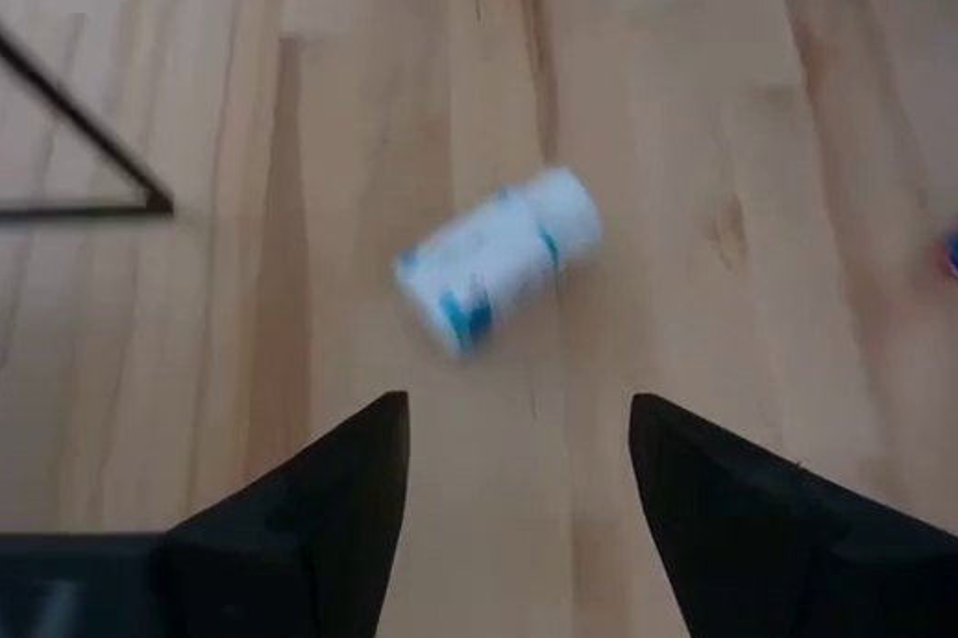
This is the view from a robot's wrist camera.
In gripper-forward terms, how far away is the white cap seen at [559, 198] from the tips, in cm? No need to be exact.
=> Around 15 centimeters to go.
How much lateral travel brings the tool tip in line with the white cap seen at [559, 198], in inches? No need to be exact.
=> Estimate: 1 inch right.
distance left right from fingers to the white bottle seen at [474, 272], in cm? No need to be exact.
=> Estimate: 1 centimeter left.
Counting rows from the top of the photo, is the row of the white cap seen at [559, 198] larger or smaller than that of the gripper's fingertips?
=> The row number is smaller for the white cap seen at [559, 198].
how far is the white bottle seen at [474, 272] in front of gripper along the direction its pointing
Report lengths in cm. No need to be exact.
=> Roughly 12 centimeters.
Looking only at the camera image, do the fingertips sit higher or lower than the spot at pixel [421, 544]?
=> The fingertips are higher in the camera image.
